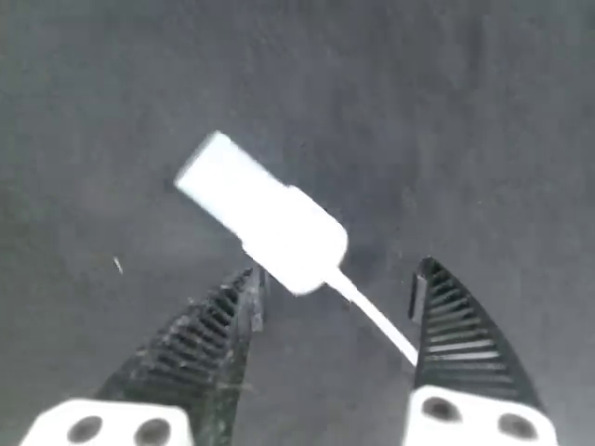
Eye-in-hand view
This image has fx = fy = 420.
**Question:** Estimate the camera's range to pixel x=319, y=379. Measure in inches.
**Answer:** Estimated at 6.2 inches.

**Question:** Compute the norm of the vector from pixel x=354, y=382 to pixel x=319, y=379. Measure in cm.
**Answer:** Straight line: 1.4 centimetres.

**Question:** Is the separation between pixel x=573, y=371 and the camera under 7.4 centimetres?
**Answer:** no

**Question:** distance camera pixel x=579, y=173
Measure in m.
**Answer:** Looks like 0.131 metres.

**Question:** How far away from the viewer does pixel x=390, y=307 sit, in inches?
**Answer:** Approximately 5.9 inches.

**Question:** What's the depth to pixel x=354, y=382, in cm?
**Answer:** I'd estimate 16.1 centimetres.

